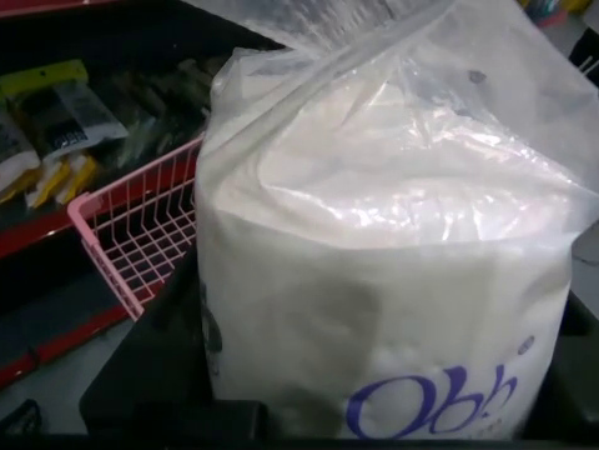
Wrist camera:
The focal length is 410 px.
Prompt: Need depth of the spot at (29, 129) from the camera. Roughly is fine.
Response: It's about 77 cm away.

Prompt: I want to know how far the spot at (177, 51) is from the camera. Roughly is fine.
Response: 102 cm.

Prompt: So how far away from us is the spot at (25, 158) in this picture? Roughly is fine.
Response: Approximately 75 cm.

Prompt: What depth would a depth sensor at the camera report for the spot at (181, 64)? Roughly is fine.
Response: 102 cm.

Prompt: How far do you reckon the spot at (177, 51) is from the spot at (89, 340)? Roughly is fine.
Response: Somewhere around 79 cm.

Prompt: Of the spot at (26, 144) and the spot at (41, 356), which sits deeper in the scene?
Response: That's the spot at (41, 356).

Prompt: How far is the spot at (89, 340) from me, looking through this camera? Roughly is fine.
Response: I'd say 112 cm.

